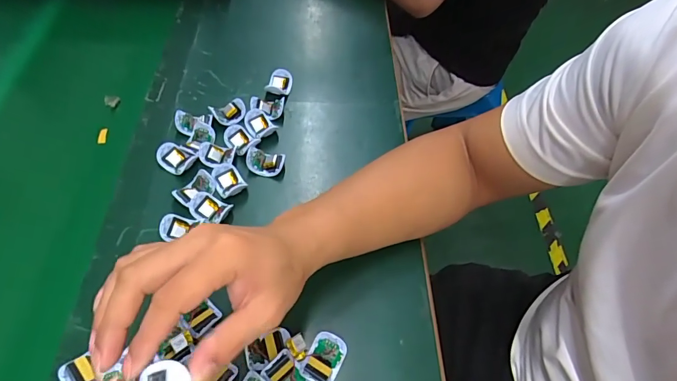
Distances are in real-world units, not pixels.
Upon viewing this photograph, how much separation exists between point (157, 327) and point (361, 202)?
187 mm

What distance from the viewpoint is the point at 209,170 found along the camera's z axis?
0.463 meters

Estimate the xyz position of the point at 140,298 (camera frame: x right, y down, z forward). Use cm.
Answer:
(-11.9, 6.5, 24.1)

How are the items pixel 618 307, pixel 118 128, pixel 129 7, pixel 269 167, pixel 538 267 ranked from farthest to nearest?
pixel 538 267 → pixel 118 128 → pixel 129 7 → pixel 269 167 → pixel 618 307

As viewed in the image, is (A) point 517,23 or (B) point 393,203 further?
(A) point 517,23

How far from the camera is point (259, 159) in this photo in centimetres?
47.0

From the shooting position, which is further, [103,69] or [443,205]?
[103,69]

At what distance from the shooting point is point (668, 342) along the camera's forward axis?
0.820 ft

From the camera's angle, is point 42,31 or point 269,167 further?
point 42,31

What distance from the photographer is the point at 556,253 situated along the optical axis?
4.187 ft

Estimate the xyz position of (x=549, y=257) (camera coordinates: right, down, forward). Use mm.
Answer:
(678, 215, 1293)

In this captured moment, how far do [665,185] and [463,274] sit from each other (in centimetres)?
35.1

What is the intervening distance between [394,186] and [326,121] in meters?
0.176

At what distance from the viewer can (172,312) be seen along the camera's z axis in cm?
23.6

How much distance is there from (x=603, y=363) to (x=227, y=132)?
42.9 cm

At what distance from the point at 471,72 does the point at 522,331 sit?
1.847 ft

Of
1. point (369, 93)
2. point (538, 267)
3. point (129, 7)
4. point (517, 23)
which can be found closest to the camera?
point (369, 93)

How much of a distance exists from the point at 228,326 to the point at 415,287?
0.695 ft

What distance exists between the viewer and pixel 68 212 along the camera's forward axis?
1.453 meters

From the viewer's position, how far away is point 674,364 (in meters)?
0.243

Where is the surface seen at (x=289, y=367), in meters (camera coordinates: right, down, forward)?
(-0.042, 0.150, 0.341)

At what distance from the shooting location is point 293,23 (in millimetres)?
637

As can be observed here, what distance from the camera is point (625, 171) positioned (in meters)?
0.284
